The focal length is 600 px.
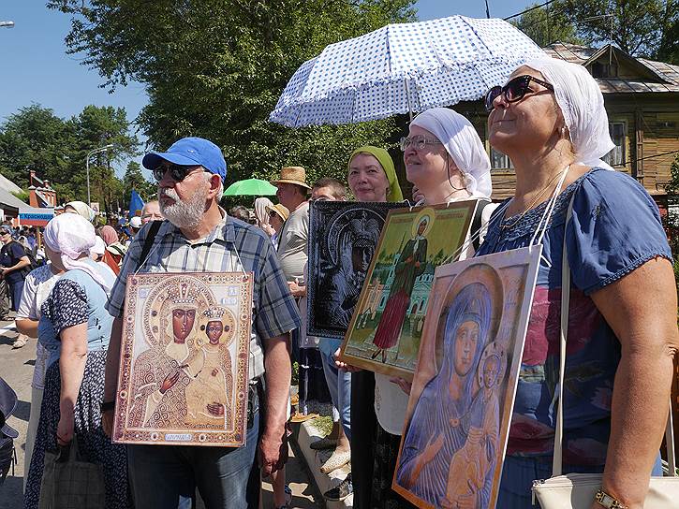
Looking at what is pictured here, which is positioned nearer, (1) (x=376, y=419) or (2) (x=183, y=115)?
(1) (x=376, y=419)

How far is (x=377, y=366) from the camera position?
2.07m

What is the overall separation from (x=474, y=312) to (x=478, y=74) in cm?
298

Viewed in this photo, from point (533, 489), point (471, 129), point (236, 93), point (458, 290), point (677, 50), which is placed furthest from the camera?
point (677, 50)

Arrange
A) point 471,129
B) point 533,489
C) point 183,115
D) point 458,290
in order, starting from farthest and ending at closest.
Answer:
point 183,115 > point 471,129 > point 458,290 > point 533,489

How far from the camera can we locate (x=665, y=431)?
1.46 m

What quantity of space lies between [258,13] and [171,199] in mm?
15427

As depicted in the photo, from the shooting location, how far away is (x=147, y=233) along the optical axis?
2.67 metres

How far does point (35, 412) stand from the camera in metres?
3.61

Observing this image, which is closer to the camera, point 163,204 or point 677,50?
point 163,204

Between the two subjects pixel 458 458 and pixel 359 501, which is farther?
pixel 359 501

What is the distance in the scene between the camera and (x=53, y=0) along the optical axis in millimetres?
22938

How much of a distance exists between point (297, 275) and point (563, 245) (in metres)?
3.17

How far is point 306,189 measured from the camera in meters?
5.52

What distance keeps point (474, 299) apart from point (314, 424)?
12.9ft

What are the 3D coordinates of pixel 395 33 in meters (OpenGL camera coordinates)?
(0.31, 1.22, -3.30)

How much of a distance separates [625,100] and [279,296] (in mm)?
25496

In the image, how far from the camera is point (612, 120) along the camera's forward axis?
2448cm

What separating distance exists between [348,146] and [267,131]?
2212 mm

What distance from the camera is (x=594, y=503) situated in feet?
4.36

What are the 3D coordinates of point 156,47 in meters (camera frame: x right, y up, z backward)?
(-5.92, 6.73, -19.34)

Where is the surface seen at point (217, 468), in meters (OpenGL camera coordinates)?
(-0.49, -0.86, -2.40)

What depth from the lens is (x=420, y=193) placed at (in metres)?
2.59
